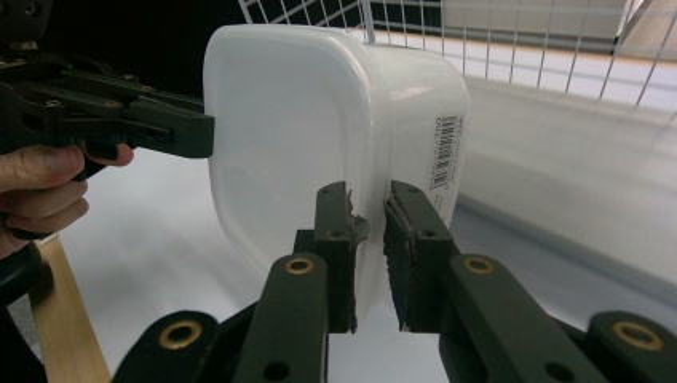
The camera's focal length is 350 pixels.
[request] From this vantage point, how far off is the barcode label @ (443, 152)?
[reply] I'd estimate 15 centimetres.
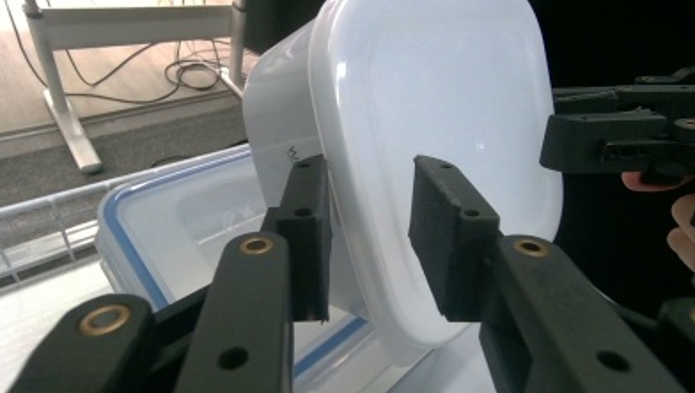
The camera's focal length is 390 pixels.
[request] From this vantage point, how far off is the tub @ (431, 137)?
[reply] I'd estimate 15 centimetres.
